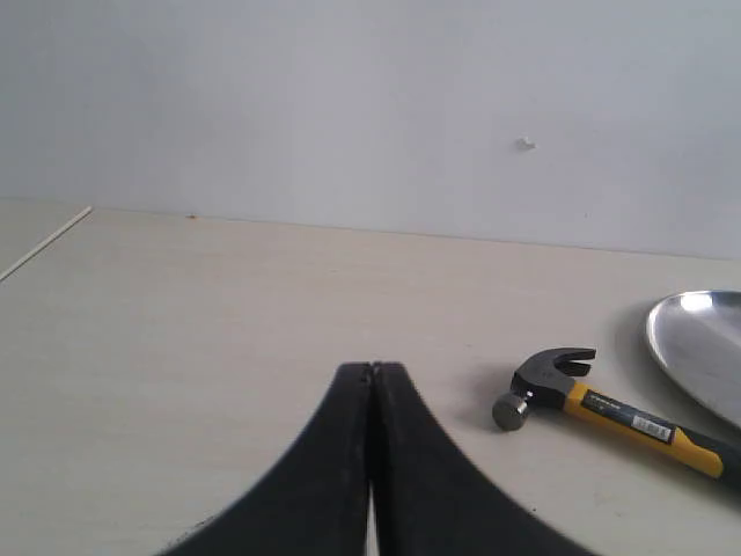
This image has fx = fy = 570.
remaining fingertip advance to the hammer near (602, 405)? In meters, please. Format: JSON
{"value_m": 0.244}
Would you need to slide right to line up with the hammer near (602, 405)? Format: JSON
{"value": true}
